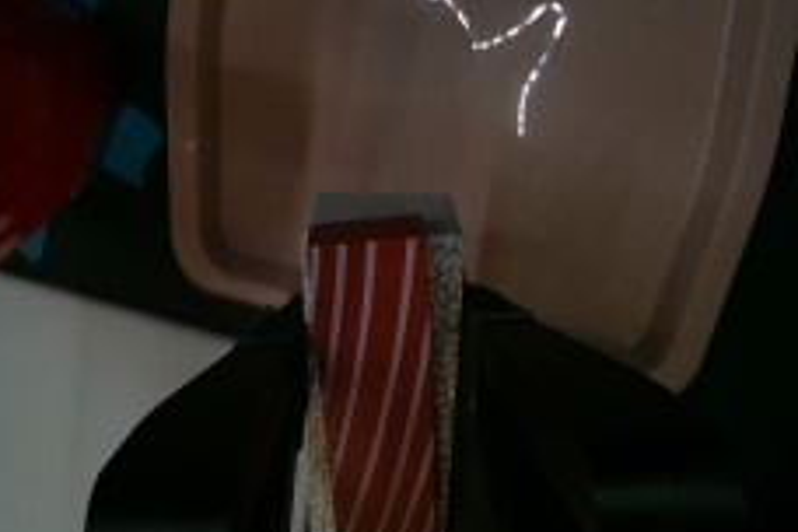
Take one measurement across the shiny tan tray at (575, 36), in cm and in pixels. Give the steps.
Physical size ~ 21.5 cm
Edge pixels: (174, 12), (774, 132)
Size in pixels = sqrt((774 - 174)**2 + (132 - 12)**2) = 612 px
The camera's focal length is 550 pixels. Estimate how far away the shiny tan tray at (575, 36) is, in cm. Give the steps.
Depth = focal length * physical size / size in pixels = 550 * 21.5 / 612 = 19.3 cm
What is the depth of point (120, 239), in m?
0.24
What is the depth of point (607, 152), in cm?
19.6
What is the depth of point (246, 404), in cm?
9.0
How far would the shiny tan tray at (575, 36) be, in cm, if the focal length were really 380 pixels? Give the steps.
Depth = focal length * physical size / size in pixels = 380 * 21.5 / 612 = 13.3 cm
